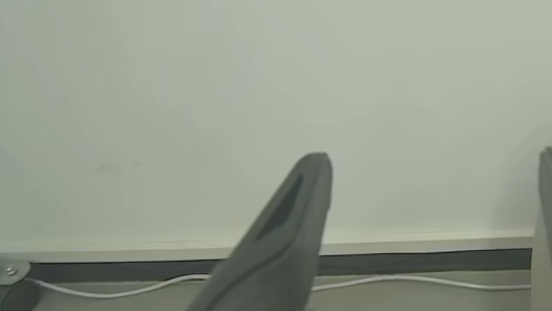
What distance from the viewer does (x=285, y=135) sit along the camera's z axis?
682mm

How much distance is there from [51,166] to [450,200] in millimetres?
548

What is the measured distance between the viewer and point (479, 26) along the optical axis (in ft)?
1.72

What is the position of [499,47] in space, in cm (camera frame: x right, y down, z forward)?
(24.0, -11.9, 53.1)

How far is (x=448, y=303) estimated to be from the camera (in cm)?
70.2

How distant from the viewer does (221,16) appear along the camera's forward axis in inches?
23.87

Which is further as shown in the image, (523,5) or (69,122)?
(69,122)

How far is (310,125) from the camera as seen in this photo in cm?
66.4

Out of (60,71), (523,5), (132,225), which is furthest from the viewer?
(132,225)

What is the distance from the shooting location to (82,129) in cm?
76.3

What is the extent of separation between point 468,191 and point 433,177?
0.05 m

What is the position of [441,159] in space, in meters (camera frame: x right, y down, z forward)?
(0.206, 0.006, 0.642)

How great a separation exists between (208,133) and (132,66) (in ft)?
0.39

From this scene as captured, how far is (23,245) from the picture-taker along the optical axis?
94.7 centimetres

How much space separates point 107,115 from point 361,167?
32.7 cm

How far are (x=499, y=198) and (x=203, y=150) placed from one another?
0.40m

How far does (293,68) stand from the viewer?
62.2cm

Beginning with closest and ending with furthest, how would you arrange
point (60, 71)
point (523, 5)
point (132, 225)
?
point (523, 5)
point (60, 71)
point (132, 225)

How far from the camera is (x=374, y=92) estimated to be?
2.002 feet

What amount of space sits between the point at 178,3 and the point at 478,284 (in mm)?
533

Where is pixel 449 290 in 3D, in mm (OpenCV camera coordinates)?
(241, 195, 719)

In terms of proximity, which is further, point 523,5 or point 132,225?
point 132,225
